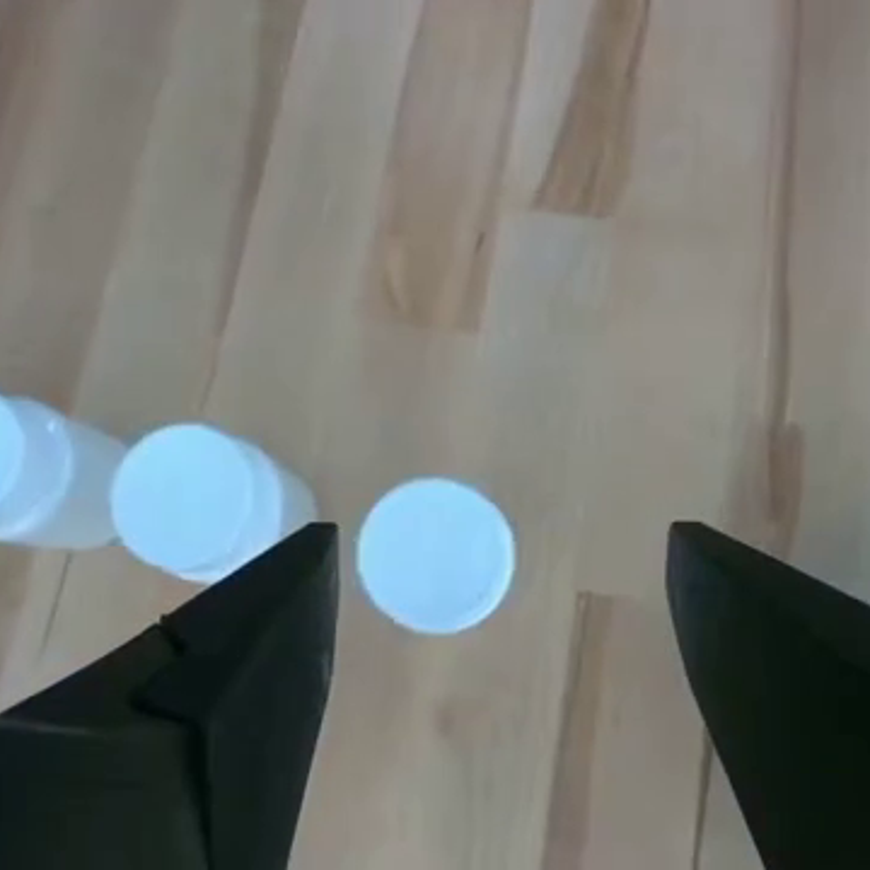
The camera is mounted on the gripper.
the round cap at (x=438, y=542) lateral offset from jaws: left: 1.3 centimeters
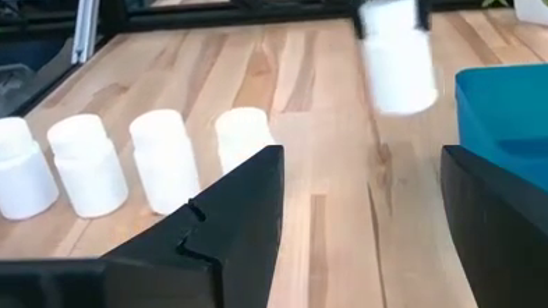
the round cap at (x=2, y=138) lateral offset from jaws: left: 24.7 centimeters
